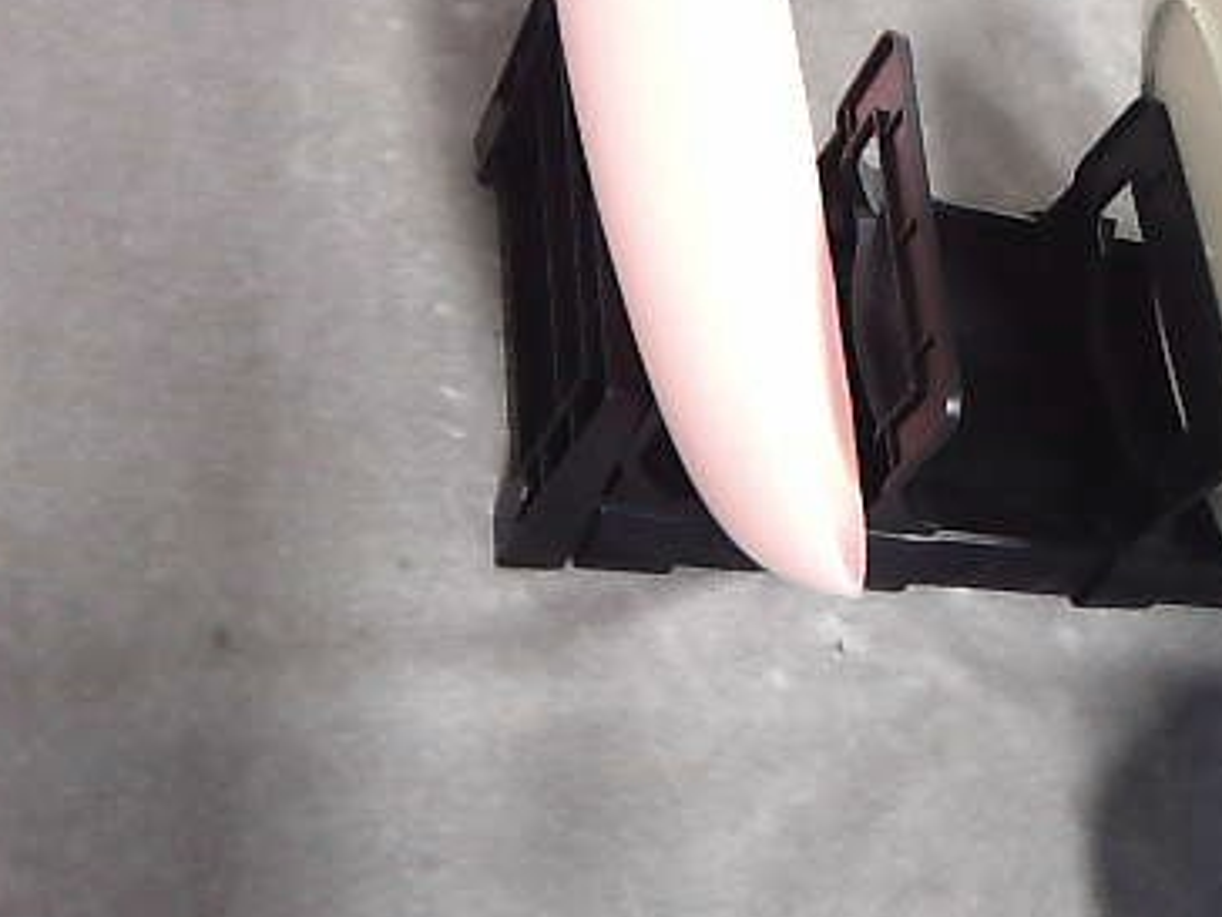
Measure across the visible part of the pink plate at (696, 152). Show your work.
Actual size ~ 3.7 cm
Edges: (603, 222), (821, 182)
Apparent size = sqrt((821 - 603)**2 + (222 - 182)**2) = 222 px
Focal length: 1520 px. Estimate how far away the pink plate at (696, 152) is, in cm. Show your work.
Distance = focal length * actual size / apparent size = 1520 * 3.7 / 222 = 25.3 cm
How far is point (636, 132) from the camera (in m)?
0.244
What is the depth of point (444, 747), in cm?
33.0
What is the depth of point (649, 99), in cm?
24.1
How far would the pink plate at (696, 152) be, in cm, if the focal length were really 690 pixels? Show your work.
Distance = focal length * actual size / apparent size = 690 * 3.7 / 222 = 11.5 cm
